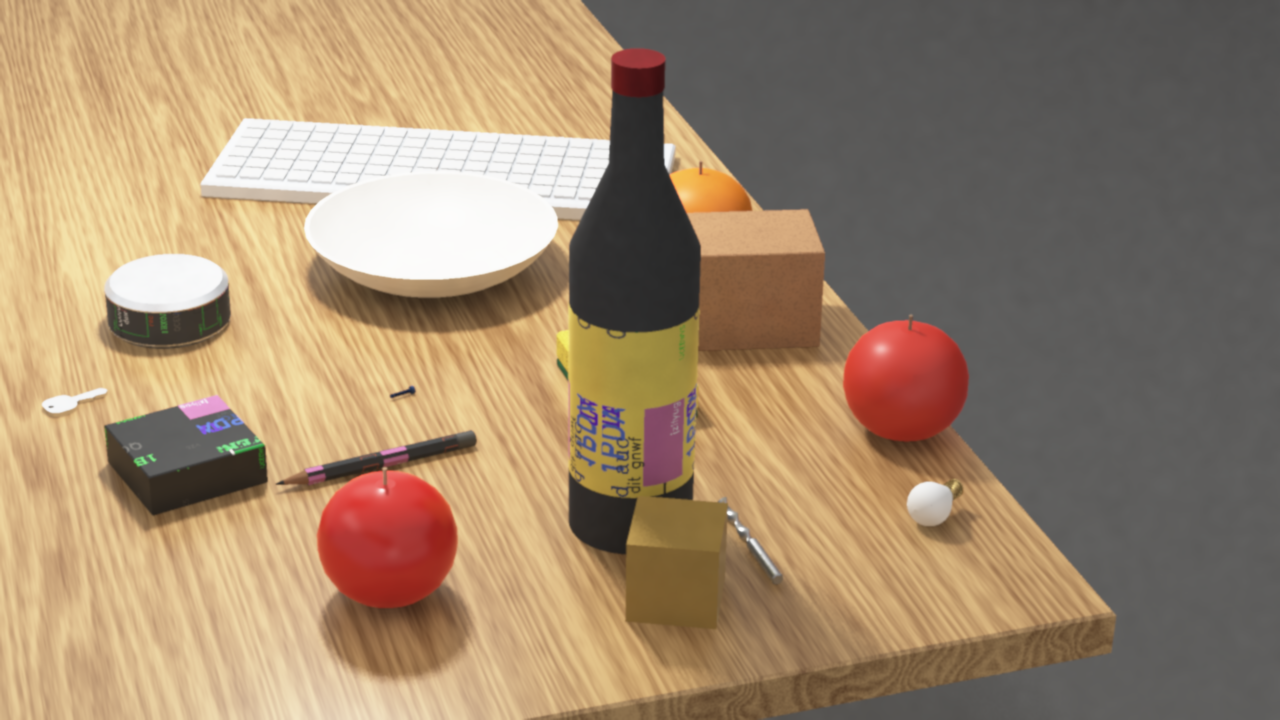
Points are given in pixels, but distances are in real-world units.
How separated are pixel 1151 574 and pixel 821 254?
1239 mm

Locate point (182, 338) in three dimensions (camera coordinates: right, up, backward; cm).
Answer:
(-31.4, 1.5, -163.9)

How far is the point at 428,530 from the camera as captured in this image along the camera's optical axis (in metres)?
1.340

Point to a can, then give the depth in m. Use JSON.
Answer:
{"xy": [167, 301], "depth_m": 1.630}

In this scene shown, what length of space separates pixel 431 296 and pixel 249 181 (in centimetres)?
24.6

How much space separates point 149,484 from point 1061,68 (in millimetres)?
2916

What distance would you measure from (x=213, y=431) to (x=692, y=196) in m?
0.412

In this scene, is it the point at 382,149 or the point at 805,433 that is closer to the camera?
the point at 805,433

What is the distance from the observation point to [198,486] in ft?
4.803

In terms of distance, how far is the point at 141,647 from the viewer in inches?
52.58

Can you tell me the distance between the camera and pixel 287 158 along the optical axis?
1890mm

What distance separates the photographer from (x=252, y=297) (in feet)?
5.624

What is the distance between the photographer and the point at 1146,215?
11.776 feet

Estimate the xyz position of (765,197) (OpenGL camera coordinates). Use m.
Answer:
(0.190, 0.247, -3.624)

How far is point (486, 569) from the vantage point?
4.627ft

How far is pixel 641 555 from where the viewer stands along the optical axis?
134.3 centimetres

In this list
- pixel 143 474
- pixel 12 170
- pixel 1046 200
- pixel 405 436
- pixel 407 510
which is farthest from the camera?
pixel 1046 200

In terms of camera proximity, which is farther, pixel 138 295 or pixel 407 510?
pixel 138 295
